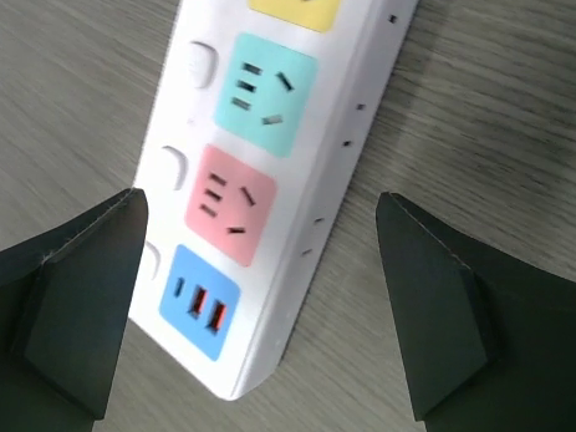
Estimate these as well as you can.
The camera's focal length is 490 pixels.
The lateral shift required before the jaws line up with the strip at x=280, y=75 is seven millimetres right.
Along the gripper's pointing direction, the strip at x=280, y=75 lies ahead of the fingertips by thirty-seven millimetres.
